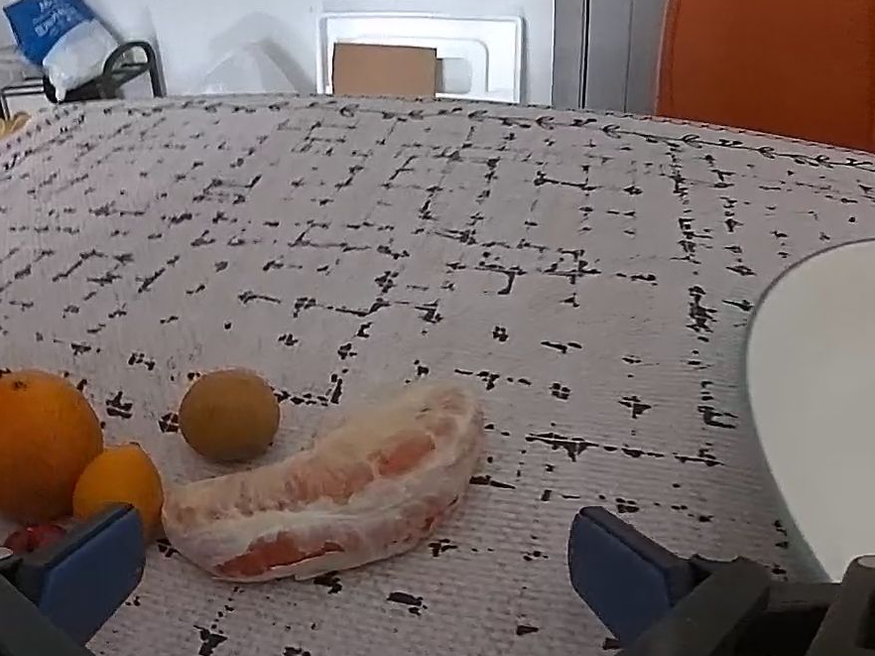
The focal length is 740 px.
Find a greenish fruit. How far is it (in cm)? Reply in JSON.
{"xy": [229, 414], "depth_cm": 19.6}
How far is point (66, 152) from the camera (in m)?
0.422
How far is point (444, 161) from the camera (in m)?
0.350
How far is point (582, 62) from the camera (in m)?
1.486
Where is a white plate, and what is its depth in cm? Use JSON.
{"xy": [861, 396], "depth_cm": 18.0}
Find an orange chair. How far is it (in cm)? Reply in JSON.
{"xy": [870, 49], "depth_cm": 53.4}
